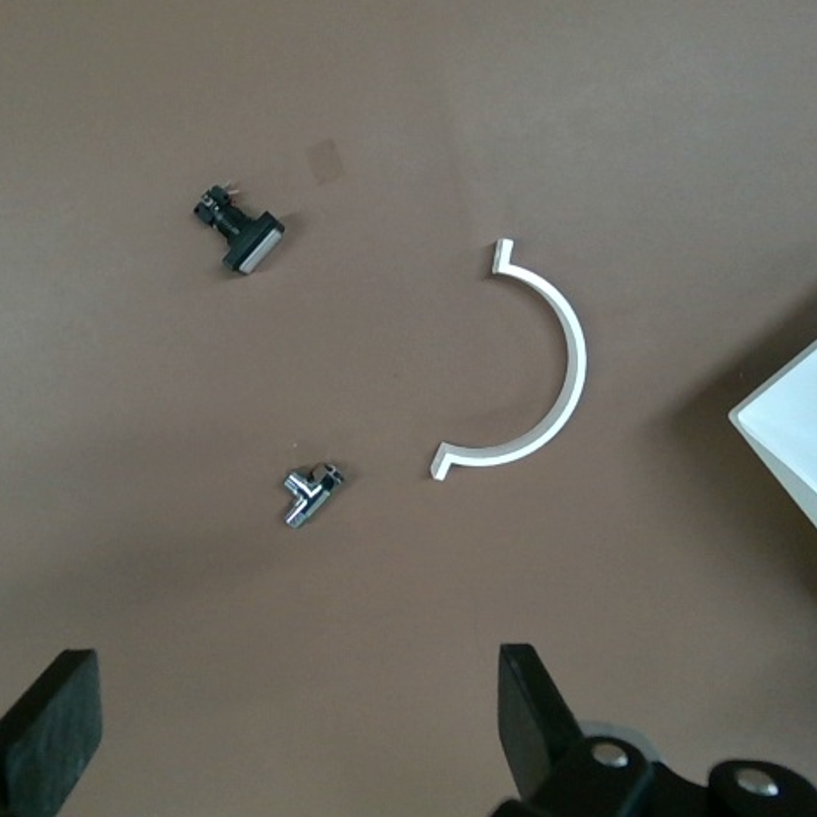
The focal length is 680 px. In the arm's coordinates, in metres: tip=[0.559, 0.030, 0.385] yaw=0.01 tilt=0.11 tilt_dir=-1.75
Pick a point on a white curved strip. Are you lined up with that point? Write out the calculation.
White curved strip: pixel (451, 454)
Going straight down, the gripper lands at: (342, 390)
Error right in the picture ≈ 0.086 m
Error up in the picture ≈ -0.052 m
Picture right, in the arm's axes = (cos(yaw), sin(yaw)) = (cos(0.01), sin(0.01)) = (1.000, 0.010)
Picture up, in the arm's axes = (-sin(yaw), cos(yaw)) = (-0.010, 1.000)
Move = error right × picture right + error up × picture up = 0.086 × (1.000, 0.010) + (-0.052) × (-0.010, 1.000) = (0.087, -0.051) m
Target = tip + move = (0.559, 0.030) + (0.087, -0.051) = (0.646, -0.021) m
Distance to move = √(0.087² + (-0.051)²) = 0.101 m
Lined up (within 0.02 m)? 0.101 ≥ 0.02, so no
